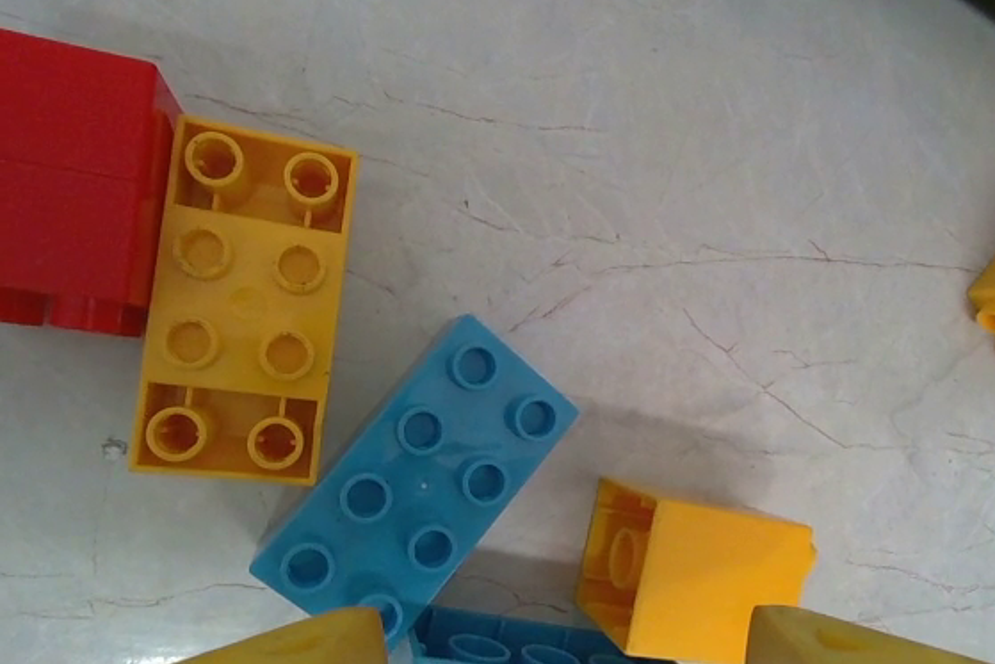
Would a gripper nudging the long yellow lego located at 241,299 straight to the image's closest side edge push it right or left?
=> Left
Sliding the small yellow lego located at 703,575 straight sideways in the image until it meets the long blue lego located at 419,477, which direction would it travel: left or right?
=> Left
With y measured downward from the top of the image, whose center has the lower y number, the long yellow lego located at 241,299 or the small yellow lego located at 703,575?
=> The long yellow lego
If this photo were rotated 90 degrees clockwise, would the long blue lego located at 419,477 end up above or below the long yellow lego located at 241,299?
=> Below
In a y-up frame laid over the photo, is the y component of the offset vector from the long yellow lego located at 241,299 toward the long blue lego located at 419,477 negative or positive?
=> Negative
